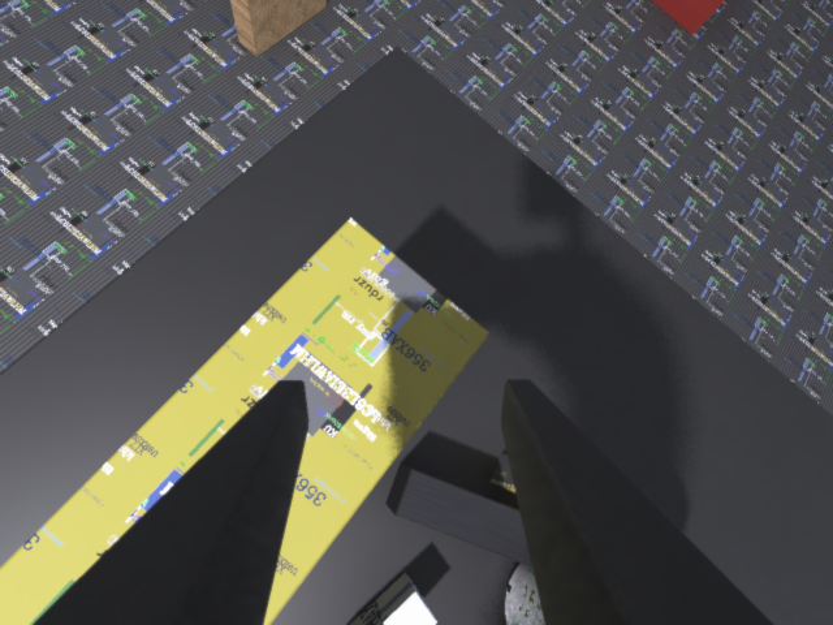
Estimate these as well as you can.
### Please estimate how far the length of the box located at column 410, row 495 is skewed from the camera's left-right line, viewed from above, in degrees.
21

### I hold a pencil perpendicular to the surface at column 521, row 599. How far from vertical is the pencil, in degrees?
90

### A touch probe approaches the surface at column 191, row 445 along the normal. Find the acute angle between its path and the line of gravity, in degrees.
0

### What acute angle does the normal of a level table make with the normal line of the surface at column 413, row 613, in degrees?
0

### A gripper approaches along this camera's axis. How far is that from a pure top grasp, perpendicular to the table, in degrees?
19

